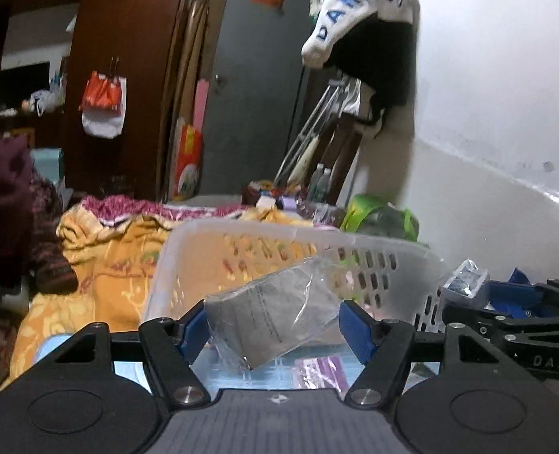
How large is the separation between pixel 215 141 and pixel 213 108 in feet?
0.94

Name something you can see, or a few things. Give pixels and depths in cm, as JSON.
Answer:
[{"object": "plastic-wrapped grey box", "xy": [272, 321], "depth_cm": 14.4}, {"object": "white plastic basket", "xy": [236, 230], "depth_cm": 27.9}]

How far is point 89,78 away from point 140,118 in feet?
1.74

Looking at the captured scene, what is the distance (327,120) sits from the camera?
5.497ft

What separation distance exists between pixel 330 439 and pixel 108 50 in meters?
2.37

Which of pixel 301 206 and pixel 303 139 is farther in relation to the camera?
pixel 303 139

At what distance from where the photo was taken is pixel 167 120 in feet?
6.87

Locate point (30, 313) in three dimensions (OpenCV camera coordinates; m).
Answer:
(-0.619, 0.209, 0.528)

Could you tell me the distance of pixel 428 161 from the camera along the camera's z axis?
1013 millimetres

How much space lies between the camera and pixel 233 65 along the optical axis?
2189 mm

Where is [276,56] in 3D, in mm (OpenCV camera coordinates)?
(-25, -1441, 2247)

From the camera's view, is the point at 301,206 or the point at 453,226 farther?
the point at 301,206

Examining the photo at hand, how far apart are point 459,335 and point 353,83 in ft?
4.73

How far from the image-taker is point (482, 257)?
754mm

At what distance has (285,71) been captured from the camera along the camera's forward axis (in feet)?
7.66

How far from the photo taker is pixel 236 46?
2117 millimetres

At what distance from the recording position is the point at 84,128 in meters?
1.75

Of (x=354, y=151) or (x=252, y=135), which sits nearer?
(x=354, y=151)
